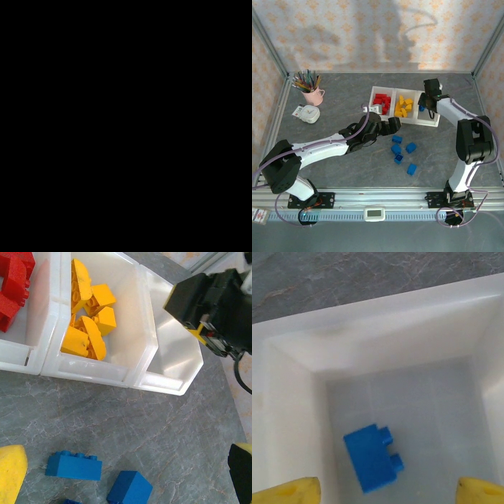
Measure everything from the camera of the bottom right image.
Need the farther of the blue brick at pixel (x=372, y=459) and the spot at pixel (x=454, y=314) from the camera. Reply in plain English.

Out of the blue brick at pixel (x=372, y=459) and the spot at pixel (x=454, y=314), the one further from the camera is the blue brick at pixel (x=372, y=459).

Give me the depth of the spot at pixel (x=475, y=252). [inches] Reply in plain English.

The distance between the lens and the spot at pixel (x=475, y=252) is 8.0 in.

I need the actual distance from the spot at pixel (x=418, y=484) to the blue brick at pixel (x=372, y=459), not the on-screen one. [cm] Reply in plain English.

The distance from the spot at pixel (x=418, y=484) to the blue brick at pixel (x=372, y=459) is 4.2 cm.

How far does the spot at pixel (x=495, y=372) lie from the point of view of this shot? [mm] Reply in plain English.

The spot at pixel (x=495, y=372) is at a depth of 136 mm.

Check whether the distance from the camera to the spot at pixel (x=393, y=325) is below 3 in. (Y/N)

N

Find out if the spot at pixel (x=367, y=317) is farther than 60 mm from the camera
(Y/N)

Y

